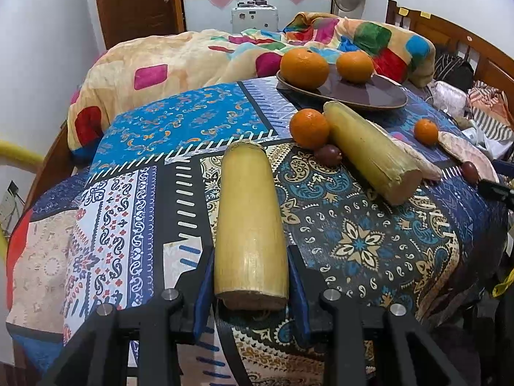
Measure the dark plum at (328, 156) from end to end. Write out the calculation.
Physical size ≈ 2.1 cm
Opposite edges: (322, 146), (335, 168)
Apparent size = √((335 − 322)² + (168 − 146)²) = 26 px
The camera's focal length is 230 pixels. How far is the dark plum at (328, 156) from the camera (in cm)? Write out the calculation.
Depth = focal length × physical size ÷ apparent size = 230 × 2.1 ÷ 26 = 18.6 cm
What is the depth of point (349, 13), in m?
1.386
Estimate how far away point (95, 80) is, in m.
0.476
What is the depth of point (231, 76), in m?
0.462
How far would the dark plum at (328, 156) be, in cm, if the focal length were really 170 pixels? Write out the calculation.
Depth = focal length × physical size ÷ apparent size = 170 × 2.1 ÷ 26 = 13.7 cm
